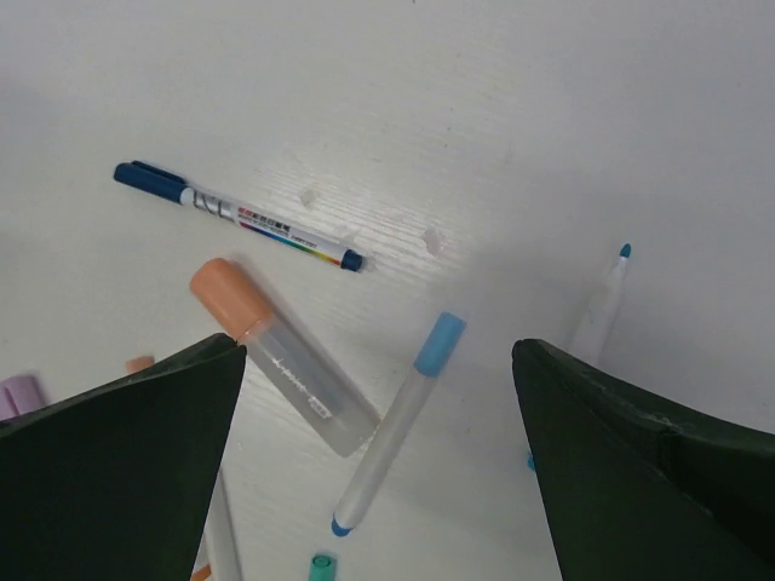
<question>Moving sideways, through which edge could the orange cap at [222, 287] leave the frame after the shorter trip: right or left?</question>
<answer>left</answer>
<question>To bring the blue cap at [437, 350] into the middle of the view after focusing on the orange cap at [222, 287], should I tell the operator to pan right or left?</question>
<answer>right</answer>
